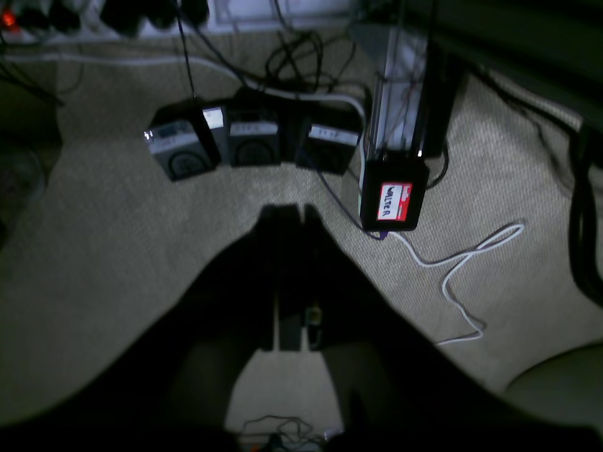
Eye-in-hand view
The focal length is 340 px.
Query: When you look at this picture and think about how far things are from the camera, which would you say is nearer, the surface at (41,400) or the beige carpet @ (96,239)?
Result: beige carpet @ (96,239)
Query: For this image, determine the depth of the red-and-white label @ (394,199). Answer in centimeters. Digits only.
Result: 58.7
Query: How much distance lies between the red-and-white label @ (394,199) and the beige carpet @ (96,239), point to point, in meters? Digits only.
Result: 0.652
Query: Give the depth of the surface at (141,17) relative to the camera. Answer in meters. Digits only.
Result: 0.420
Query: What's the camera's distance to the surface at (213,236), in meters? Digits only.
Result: 0.752
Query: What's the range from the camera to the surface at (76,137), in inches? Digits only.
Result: 24.0
